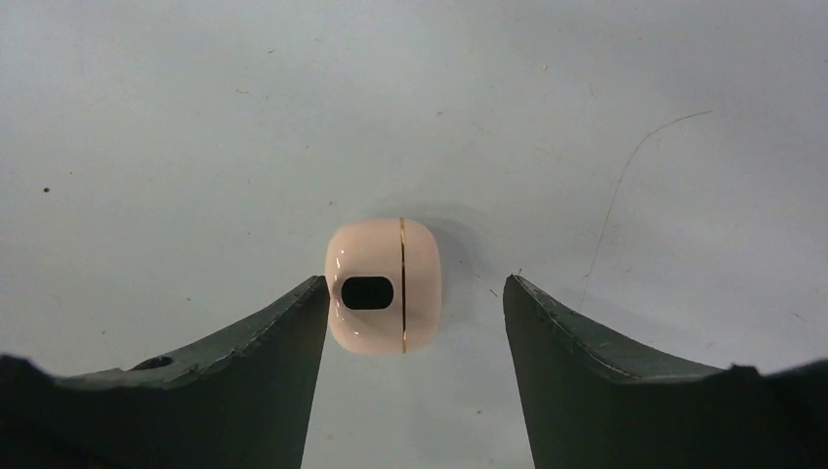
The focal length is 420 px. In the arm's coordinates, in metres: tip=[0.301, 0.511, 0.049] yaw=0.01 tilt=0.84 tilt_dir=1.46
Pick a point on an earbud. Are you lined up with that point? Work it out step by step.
Earbud: pixel (384, 278)
Going straight down, the gripper lands at: (414, 282)
Gap right in the image ~ -0.011 m
Gap up in the image ~ 0.002 m
Image right, in the arm's axes = (cos(yaw), sin(yaw)) = (cos(0.01), sin(0.01)) = (1.000, 0.010)
Image up, in the arm's axes = (-sin(yaw), cos(yaw)) = (-0.010, 1.000)
Move = gap right * image right + gap up * image up = -0.011 * (1.000, 0.010) + 0.002 * (-0.010, 1.000) = (-0.011, 0.002) m
Target = tip + move = (0.301, 0.511) + (-0.011, 0.002) = (0.290, 0.513) m
Distance to move = sqrt((-0.011)**2 + 0.002**2) = 0.011 m
Lined up (within 0.02 m)? 0.011 < 0.02, so yes
